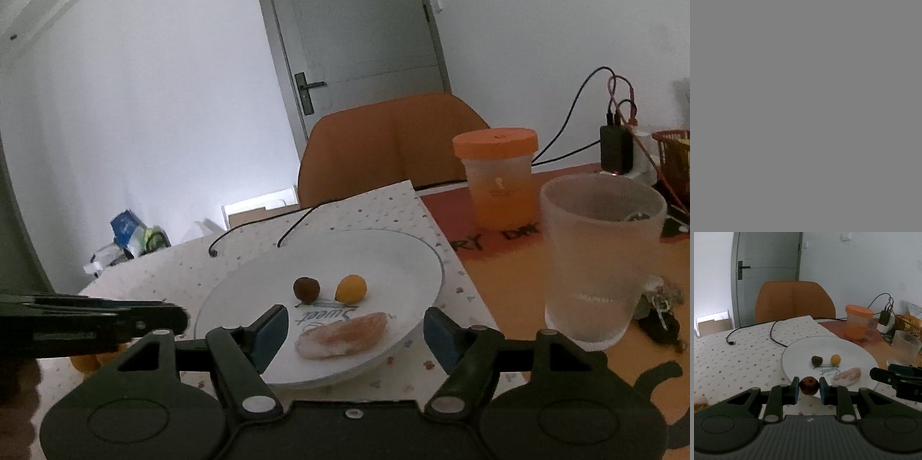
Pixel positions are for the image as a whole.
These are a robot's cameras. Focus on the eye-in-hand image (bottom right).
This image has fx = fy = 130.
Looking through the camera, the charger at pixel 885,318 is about 20.3 in away.
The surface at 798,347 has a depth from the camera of 12.0 in.
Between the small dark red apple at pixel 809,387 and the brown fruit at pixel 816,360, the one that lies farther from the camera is the brown fruit.
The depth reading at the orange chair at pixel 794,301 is 28.5 in.
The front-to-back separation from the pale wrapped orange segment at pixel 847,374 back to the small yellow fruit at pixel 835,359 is 1.9 in.
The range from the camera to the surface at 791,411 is 7.5 in.
